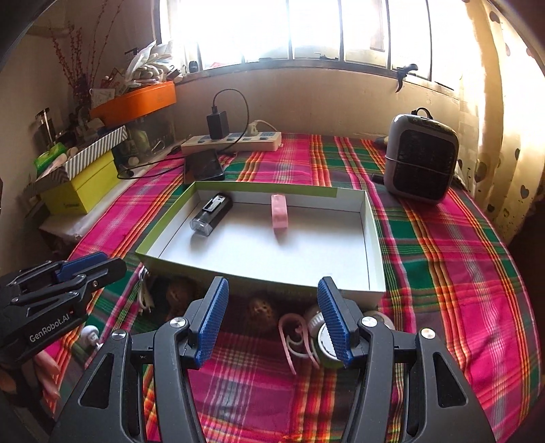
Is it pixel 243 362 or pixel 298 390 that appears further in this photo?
pixel 243 362

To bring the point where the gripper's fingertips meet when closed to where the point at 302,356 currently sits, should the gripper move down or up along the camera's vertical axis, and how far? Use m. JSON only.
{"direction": "down", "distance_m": 0.058}

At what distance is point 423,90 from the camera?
0.382 metres

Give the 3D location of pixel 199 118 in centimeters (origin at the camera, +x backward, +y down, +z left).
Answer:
(-57.8, -35.3, 23.0)

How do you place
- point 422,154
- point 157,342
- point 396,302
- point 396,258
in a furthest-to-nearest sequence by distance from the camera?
point 422,154 > point 396,258 > point 396,302 > point 157,342

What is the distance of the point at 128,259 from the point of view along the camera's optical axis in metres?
0.233

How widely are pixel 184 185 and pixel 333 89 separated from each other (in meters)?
0.462

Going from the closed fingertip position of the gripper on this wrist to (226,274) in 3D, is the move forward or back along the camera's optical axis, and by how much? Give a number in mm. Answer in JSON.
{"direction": "forward", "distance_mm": 38}

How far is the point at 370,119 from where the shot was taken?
49.3cm

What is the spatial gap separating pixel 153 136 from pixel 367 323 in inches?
26.16

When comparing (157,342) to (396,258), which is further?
(396,258)

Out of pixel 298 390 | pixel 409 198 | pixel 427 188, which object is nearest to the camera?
pixel 298 390

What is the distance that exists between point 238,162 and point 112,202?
287 mm

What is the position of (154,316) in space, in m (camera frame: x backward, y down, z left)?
(-0.174, 0.088, 0.116)

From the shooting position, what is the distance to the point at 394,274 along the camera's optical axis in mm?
191

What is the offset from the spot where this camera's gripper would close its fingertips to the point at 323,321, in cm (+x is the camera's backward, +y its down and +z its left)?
(-0.9, 3.1, -3.7)

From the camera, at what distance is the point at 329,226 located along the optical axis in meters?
0.251

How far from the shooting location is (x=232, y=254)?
0.230 m

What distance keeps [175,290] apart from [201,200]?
17.5cm

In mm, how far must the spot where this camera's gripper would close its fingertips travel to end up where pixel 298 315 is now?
47

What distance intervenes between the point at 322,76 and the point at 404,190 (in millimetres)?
400

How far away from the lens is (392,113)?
18.17 inches

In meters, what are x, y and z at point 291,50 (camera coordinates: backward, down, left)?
(-0.422, -0.494, -0.057)

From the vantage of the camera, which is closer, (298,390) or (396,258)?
(298,390)

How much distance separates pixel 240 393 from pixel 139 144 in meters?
0.616

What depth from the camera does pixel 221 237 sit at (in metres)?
0.250

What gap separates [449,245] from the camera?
8.26 inches
